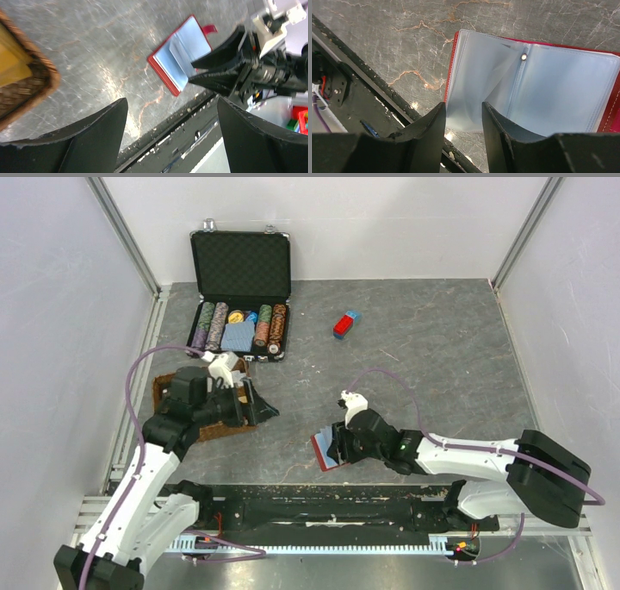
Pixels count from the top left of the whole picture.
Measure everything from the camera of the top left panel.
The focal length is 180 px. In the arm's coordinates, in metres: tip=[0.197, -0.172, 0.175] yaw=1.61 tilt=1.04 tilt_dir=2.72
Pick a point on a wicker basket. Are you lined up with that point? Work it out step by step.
Wicker basket: pixel (36, 82)
Going straight down, the gripper lands at: (109, 90)
Gap right in the picture ≈ -0.093 m
Gap up in the picture ≈ 0.015 m
Picture right, in the arm's axes = (cos(yaw), sin(yaw)) = (cos(1.61), sin(1.61)) = (-0.039, 0.999)
Picture up, in the arm's axes = (-sin(yaw), cos(yaw)) = (-0.999, -0.039)
Move = gap right × picture right + gap up × picture up = -0.093 × (-0.039, 0.999) + 0.015 × (-0.999, -0.039) = (-0.011, -0.093) m
New position = tip + move = (0.197, -0.172) + (-0.011, -0.093) = (0.186, -0.265) m
Length of the move = √((-0.011)² + (-0.093)²) = 0.094 m
Lined up (within 0.02 m)? 0.094 ≥ 0.02, so no
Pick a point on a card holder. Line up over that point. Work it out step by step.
Card holder: pixel (178, 50)
Going straight down, the gripper lands at: (109, 90)
Gap right in the picture ≈ 0.138 m
Gap up in the picture ≈ 0.079 m
Picture right, in the arm's axes = (cos(yaw), sin(yaw)) = (cos(1.61), sin(1.61)) = (-0.039, 0.999)
Picture up, in the arm's axes = (-sin(yaw), cos(yaw)) = (-0.999, -0.039)
Move = gap right × picture right + gap up × picture up = 0.138 × (-0.039, 0.999) + 0.079 × (-0.999, -0.039) = (-0.084, 0.135) m
New position = tip + move = (0.197, -0.172) + (-0.084, 0.135) = (0.113, -0.037) m
Length of the move = √((-0.084)² + 0.135²) = 0.159 m
Lined up before the move (within 0.02 m)? 0.159 ≥ 0.02, so no
